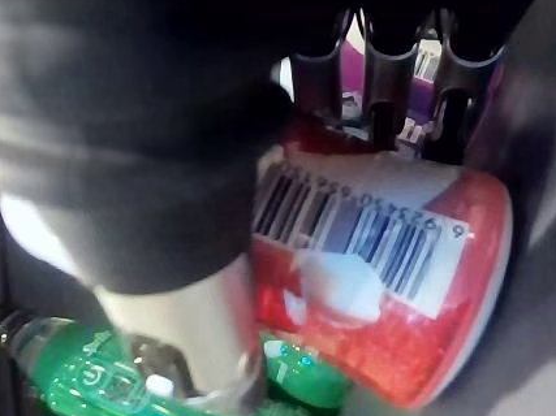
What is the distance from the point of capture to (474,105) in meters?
0.114

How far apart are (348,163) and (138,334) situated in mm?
61

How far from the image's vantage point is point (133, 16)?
0.147 feet

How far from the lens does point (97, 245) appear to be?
64 mm

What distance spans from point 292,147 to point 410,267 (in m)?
0.044

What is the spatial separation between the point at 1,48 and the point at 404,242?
0.077m

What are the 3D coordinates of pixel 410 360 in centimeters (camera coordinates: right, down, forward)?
(3.0, 3.4, 8.7)

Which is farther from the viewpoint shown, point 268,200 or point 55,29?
point 268,200

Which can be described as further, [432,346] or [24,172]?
[432,346]

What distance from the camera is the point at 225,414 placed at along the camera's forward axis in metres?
0.098

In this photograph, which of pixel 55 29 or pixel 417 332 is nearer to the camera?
pixel 55 29

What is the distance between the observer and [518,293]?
0.287 feet

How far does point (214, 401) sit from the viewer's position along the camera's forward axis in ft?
0.308

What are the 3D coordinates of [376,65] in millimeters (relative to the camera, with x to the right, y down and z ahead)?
(30, -44, 116)

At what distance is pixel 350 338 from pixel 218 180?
0.054 metres

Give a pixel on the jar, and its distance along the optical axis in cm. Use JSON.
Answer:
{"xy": [399, 284], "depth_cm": 8.8}

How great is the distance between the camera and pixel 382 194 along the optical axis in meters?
0.093

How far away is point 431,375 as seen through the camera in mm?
87
